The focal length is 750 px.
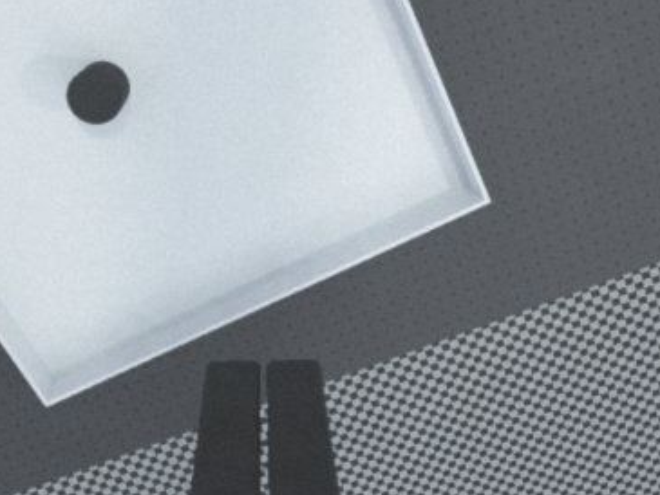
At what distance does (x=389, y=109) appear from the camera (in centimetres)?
39.0

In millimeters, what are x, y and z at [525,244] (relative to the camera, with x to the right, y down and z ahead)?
(109, -2, 433)

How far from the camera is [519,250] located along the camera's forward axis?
0.434 metres

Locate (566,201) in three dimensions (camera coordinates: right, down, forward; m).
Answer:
(0.131, -0.026, 0.425)

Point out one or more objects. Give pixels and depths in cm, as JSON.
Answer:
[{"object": "tray", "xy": [216, 47], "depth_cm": 36.7}, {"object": "cap", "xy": [98, 93], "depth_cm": 34.2}]

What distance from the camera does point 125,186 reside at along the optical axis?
15.30 inches

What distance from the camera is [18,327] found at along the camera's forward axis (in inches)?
16.17

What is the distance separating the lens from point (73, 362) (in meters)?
0.424

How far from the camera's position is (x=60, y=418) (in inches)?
17.35

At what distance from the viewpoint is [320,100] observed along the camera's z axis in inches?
15.09

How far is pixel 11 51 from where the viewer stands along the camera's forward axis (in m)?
0.355
